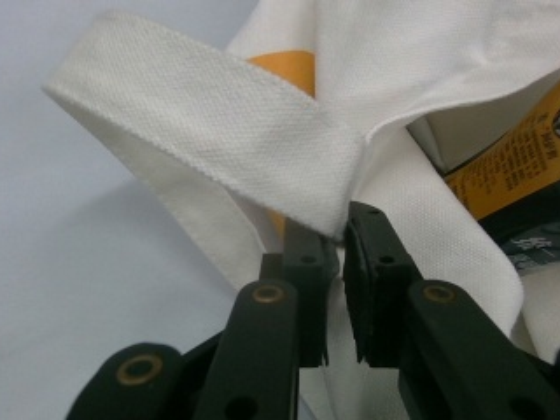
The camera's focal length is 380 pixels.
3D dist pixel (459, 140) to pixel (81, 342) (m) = 0.197
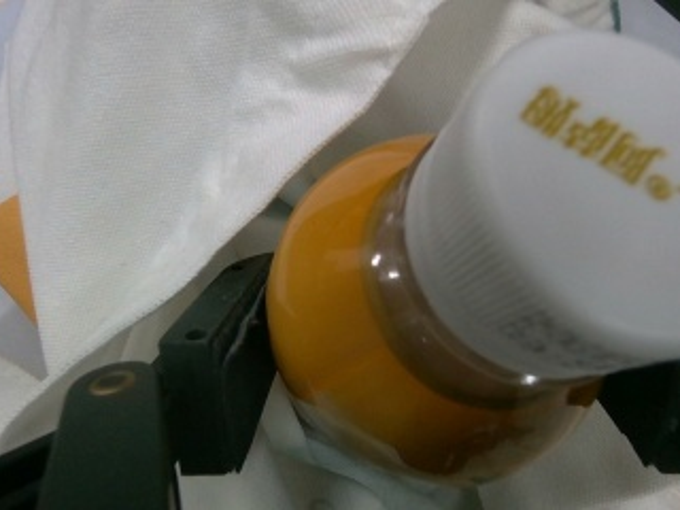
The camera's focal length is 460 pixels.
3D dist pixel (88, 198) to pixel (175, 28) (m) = 0.043
